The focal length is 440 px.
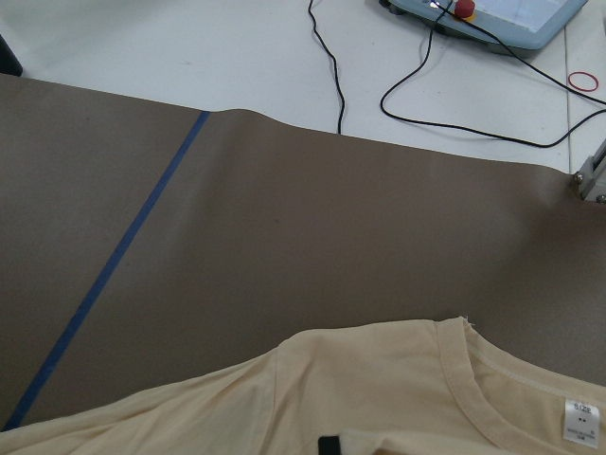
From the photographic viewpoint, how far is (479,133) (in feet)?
1.86

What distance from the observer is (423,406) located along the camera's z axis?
0.29 m

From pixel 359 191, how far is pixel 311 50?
38.7 centimetres

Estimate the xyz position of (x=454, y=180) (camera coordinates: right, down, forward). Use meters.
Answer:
(0.136, -0.041, 0.399)

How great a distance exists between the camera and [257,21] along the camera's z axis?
747 millimetres

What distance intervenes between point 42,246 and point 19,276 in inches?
1.19

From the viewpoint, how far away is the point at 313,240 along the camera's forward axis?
37.2cm

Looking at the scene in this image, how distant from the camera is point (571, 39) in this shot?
2.236 feet

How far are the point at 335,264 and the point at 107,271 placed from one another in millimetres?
189

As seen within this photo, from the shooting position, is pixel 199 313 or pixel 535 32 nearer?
pixel 199 313

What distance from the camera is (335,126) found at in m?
0.60

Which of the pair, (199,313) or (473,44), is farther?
(473,44)

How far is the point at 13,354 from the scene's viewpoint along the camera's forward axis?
1.070 feet

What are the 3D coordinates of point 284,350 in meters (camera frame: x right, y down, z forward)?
(-0.014, 0.087, 0.308)

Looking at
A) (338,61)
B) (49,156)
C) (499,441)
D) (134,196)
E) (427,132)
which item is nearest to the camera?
(499,441)

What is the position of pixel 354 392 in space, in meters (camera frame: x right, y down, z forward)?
(0.034, 0.113, 0.297)

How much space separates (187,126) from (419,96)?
0.34m

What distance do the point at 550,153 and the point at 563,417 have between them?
0.38 m

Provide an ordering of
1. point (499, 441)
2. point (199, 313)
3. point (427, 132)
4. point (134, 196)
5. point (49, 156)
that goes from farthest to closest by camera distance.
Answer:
1. point (427, 132)
2. point (49, 156)
3. point (134, 196)
4. point (199, 313)
5. point (499, 441)

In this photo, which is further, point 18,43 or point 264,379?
point 18,43

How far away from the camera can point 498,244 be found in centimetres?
36.0

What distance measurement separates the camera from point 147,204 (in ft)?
1.32

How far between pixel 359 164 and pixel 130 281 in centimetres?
22.8
